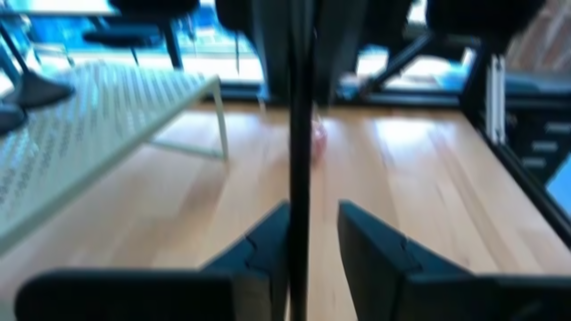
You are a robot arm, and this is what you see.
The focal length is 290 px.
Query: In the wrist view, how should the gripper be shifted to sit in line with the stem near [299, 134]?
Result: The move is 0.7 centimeters left and 3.6 centimeters up.
